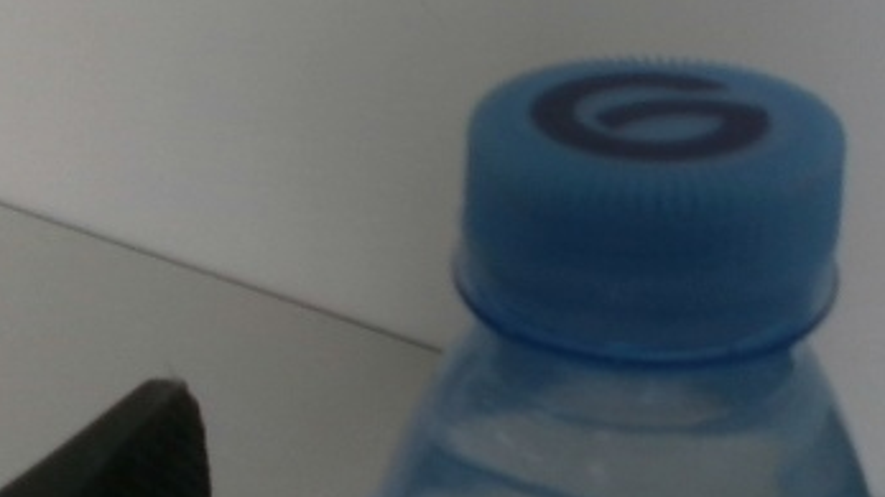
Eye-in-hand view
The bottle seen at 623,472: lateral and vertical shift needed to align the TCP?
Right: 2.7 cm and down: 11.8 cm.
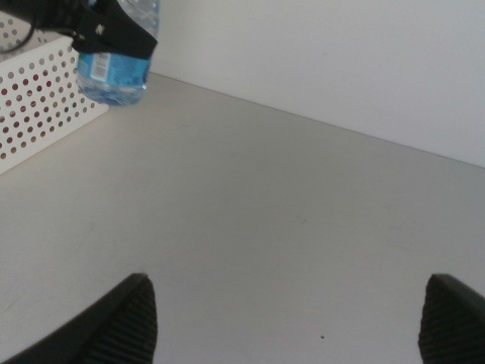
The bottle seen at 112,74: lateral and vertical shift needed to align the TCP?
Left: 14.3 cm and up: 2.3 cm.
